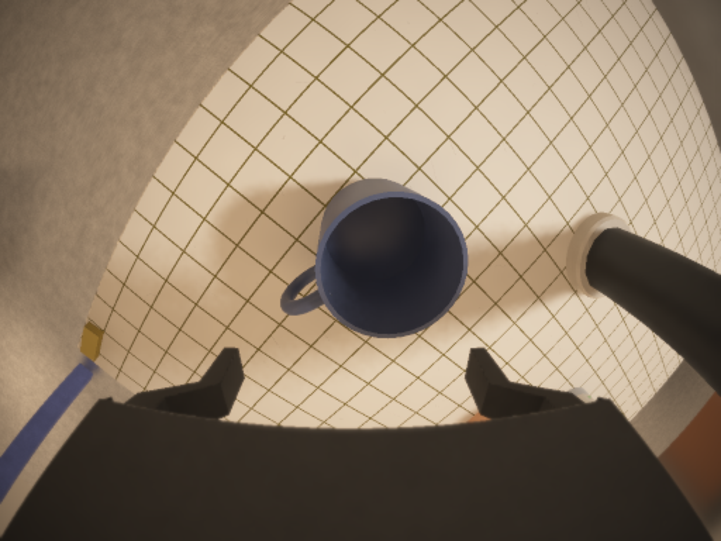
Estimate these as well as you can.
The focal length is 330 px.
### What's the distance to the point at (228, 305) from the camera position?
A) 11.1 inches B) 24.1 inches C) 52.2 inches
A) 11.1 inches

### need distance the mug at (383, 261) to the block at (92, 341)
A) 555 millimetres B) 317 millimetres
B) 317 millimetres

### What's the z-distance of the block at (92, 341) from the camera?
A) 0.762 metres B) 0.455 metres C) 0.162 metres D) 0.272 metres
D) 0.272 metres

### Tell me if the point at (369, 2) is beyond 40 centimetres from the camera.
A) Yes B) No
B) No

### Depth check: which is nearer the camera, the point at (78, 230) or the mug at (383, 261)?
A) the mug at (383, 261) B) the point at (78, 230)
A) the mug at (383, 261)

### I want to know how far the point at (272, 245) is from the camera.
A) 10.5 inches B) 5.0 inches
A) 10.5 inches

